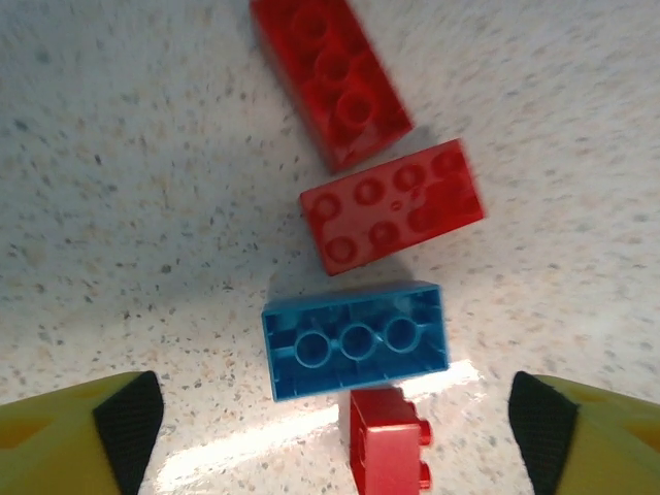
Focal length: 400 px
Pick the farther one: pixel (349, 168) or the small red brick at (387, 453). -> pixel (349, 168)
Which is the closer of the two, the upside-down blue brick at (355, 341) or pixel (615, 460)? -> pixel (615, 460)
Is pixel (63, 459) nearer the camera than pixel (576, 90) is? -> yes
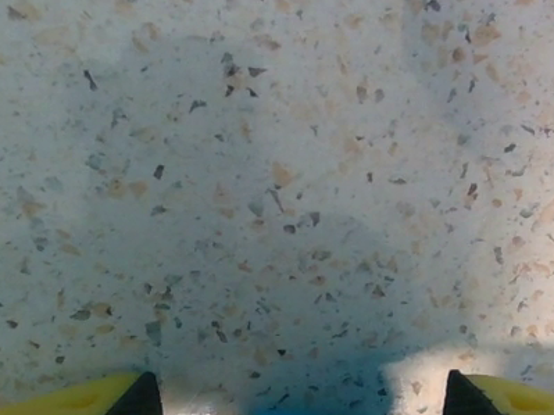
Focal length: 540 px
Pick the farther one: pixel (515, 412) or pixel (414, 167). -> pixel (414, 167)
